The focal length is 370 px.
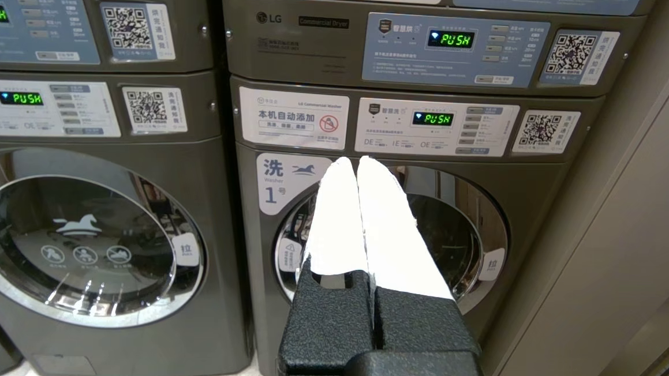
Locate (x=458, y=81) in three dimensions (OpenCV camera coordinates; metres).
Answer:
(0.195, -0.169, 0.599)

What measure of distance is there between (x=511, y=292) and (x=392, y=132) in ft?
2.08

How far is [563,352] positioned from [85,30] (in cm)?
129.4

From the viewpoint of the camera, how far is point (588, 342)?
0.98 meters

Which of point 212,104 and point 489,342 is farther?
point 489,342

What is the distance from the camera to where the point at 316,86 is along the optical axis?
0.60 meters

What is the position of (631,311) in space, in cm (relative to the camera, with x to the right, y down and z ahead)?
(70.0, 29.1, 89.7)

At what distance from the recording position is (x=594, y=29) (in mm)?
568

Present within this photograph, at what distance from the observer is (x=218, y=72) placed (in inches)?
25.48

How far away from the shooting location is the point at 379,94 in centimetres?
60.9

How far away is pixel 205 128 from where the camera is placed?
2.246ft

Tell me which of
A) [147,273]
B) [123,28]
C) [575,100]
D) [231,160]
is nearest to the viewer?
[123,28]

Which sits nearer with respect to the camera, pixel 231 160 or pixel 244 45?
pixel 244 45

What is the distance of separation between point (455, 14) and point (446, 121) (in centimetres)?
17.0

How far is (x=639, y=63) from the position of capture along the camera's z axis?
2.113 feet

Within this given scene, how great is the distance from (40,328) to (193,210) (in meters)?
0.59

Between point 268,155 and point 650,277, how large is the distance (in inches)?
34.36

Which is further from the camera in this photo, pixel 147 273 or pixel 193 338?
pixel 193 338

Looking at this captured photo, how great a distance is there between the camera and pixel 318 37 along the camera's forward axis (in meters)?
0.56

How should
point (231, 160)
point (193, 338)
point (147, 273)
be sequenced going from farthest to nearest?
point (193, 338), point (147, 273), point (231, 160)

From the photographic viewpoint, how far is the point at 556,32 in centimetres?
56.5

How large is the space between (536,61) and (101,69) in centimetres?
68.7

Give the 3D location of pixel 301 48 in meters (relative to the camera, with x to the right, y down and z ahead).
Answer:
(-0.052, -0.212, 0.569)
